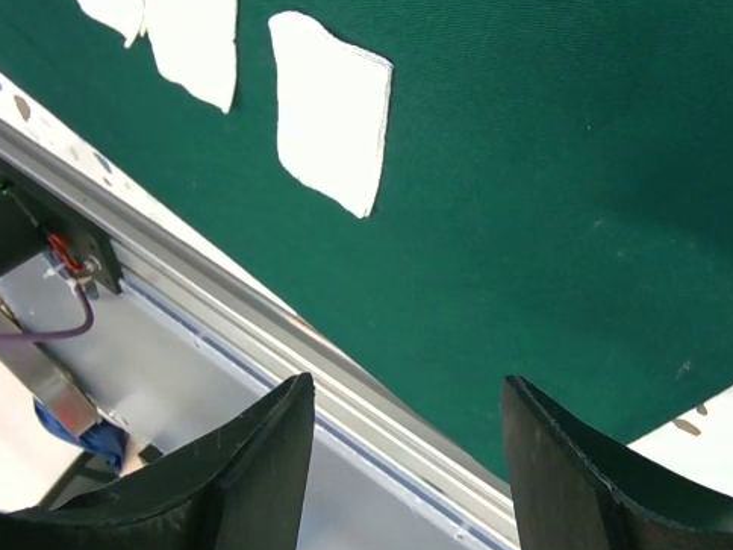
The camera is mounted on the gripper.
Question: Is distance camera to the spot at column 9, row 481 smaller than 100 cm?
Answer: nope

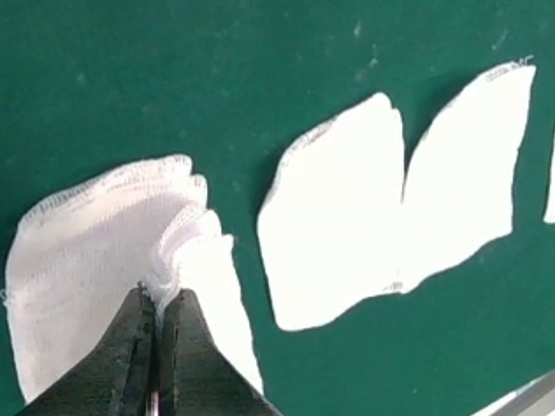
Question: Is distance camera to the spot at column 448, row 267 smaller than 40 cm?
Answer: yep

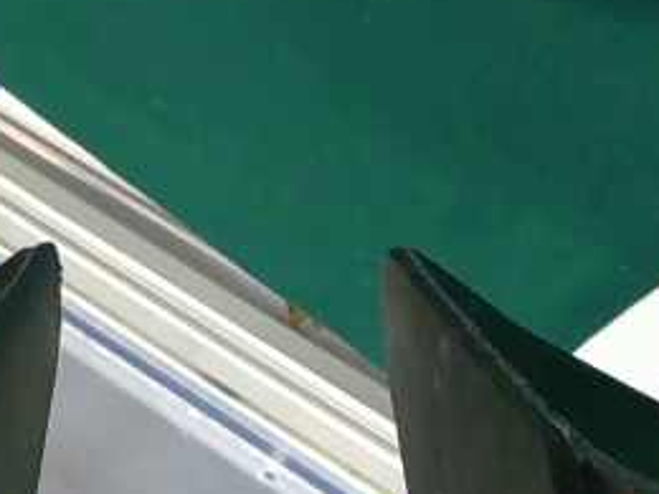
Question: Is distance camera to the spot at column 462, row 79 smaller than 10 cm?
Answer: nope

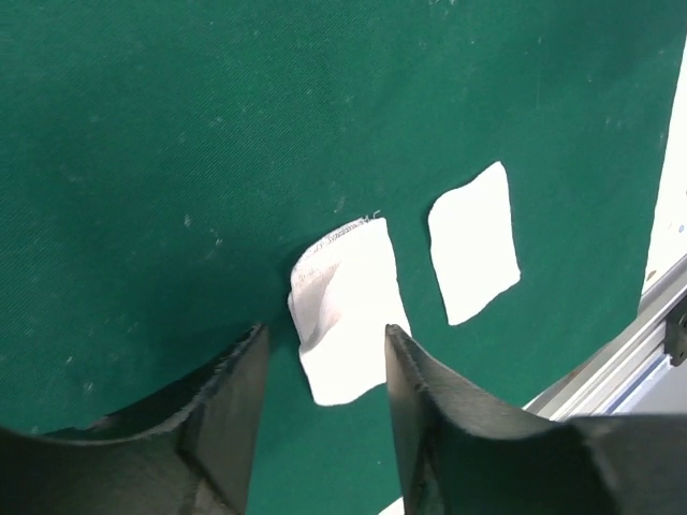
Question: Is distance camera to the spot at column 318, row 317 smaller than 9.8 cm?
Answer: nope

